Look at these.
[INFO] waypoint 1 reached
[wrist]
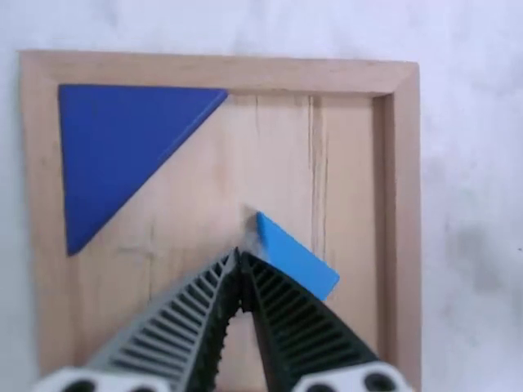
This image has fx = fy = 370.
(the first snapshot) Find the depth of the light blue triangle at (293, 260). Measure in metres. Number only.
0.123
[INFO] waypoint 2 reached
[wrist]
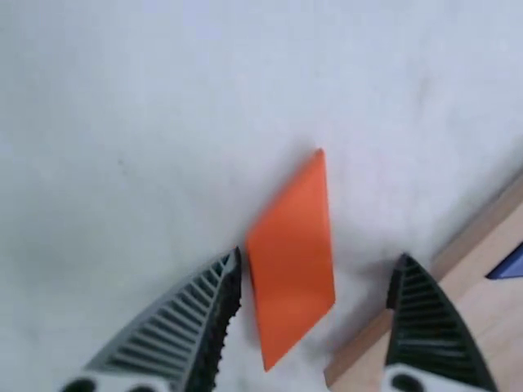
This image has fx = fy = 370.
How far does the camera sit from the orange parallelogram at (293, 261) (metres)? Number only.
0.111
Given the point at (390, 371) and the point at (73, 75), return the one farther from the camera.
point at (73, 75)
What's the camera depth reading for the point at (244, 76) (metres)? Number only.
0.101
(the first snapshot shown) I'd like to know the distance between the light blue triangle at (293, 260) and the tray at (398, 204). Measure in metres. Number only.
0.041
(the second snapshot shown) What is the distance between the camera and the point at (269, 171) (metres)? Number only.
0.108
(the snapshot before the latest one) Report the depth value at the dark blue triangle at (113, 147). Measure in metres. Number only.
0.110
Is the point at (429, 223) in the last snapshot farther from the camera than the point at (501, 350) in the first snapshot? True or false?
False.
